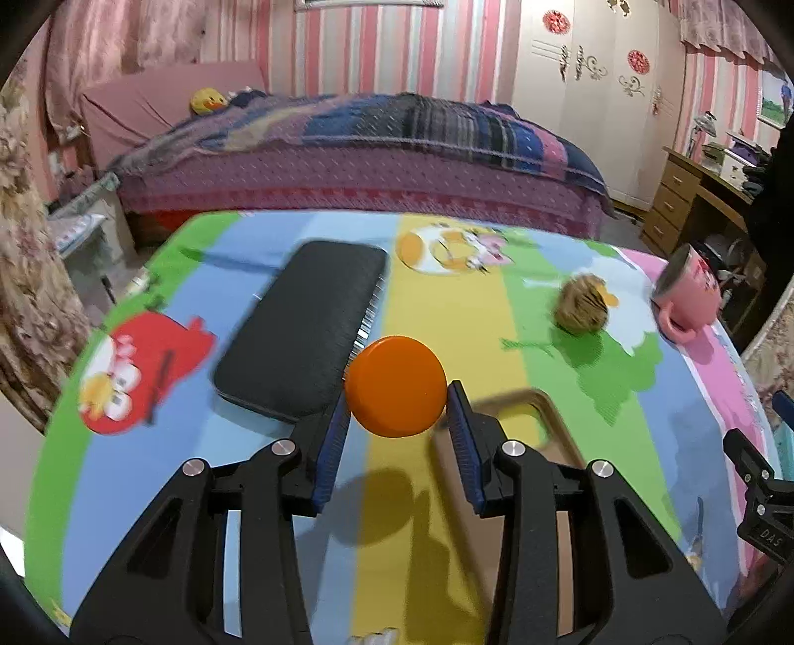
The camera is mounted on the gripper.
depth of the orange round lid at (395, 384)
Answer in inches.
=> 4.4 in
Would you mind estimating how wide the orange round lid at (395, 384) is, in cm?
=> 3.8 cm
